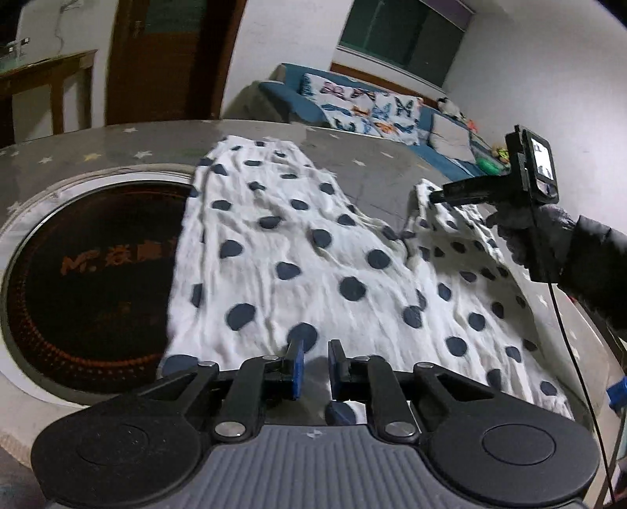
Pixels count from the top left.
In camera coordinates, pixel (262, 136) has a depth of 43.0cm.
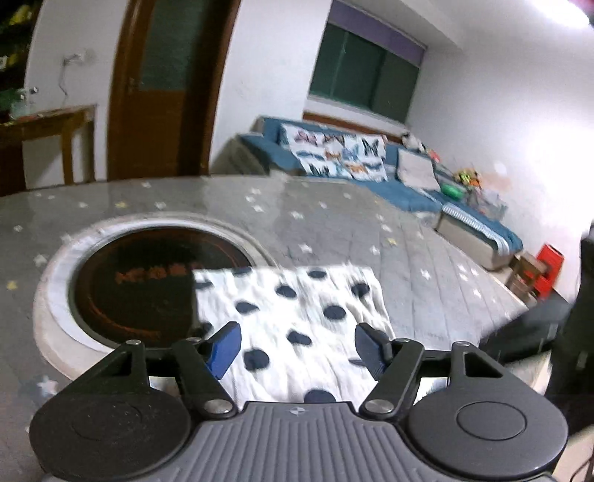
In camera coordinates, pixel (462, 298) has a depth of 39.1cm.
